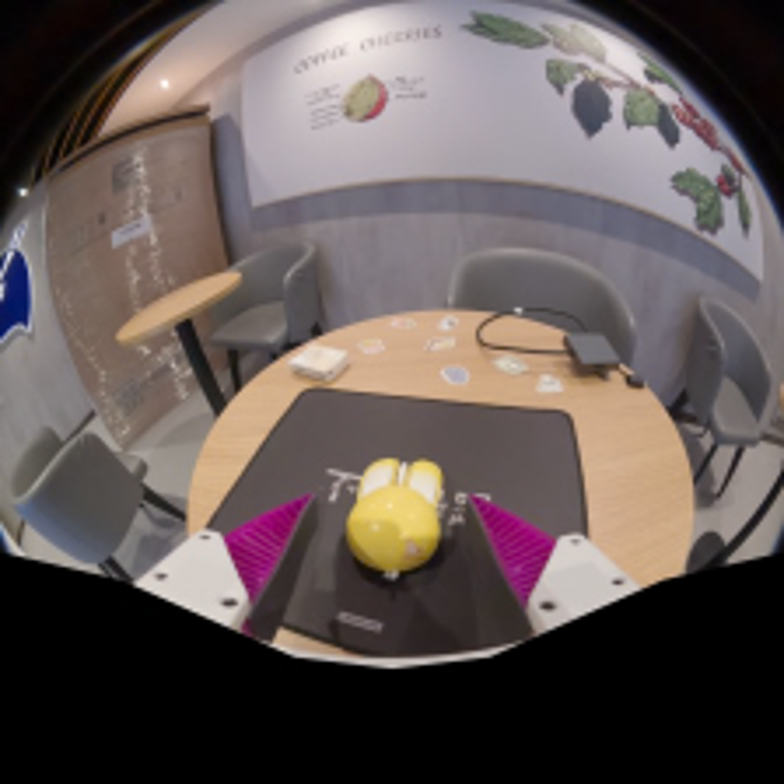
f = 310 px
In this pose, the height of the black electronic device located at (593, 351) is 3.5 cm.
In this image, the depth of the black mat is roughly 24.6 cm.
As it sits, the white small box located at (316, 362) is 1.8 cm tall.
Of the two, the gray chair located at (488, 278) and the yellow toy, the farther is the gray chair.
